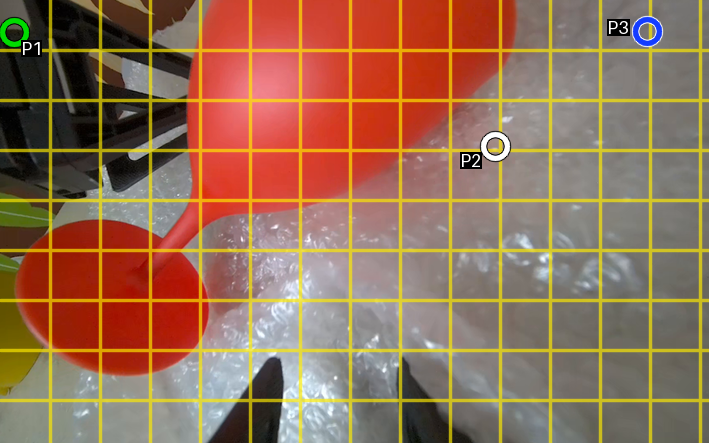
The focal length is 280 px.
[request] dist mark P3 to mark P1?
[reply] 226 millimetres
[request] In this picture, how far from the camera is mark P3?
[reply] 97 millimetres
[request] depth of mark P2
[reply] 108 millimetres
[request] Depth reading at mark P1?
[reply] 98 millimetres
